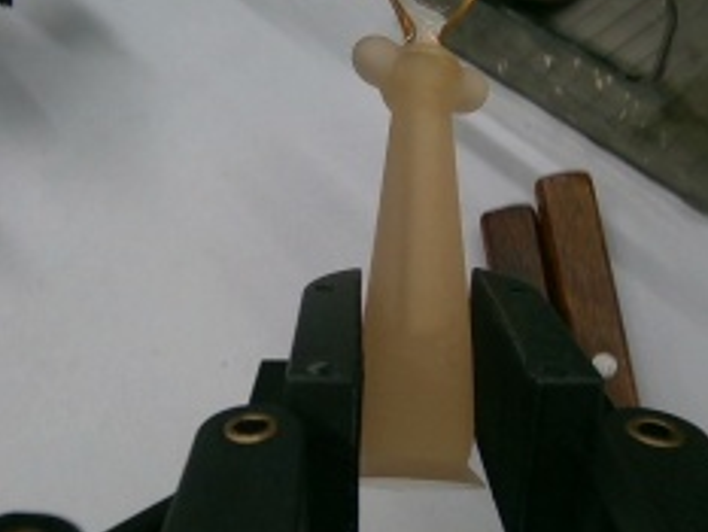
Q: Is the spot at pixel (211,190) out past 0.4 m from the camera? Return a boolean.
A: false
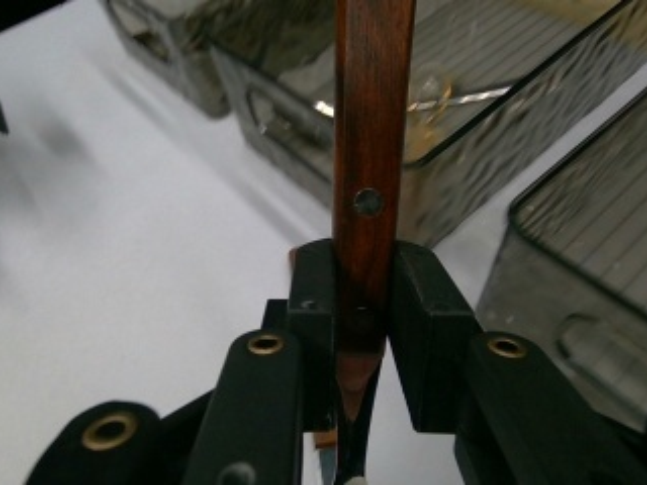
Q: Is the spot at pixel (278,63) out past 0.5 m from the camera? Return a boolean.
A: false
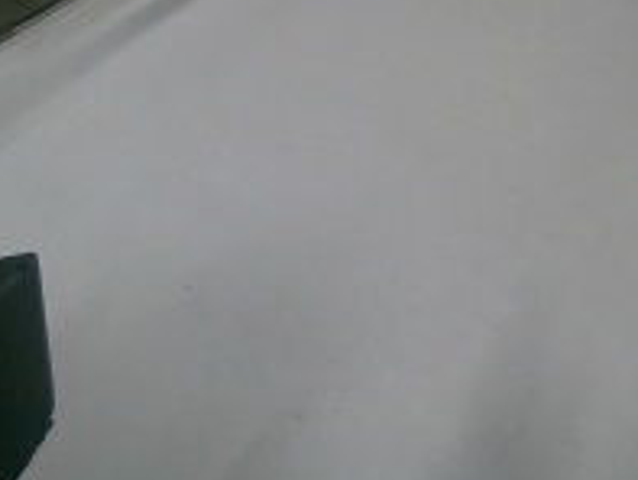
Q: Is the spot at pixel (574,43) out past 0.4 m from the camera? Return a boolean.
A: false
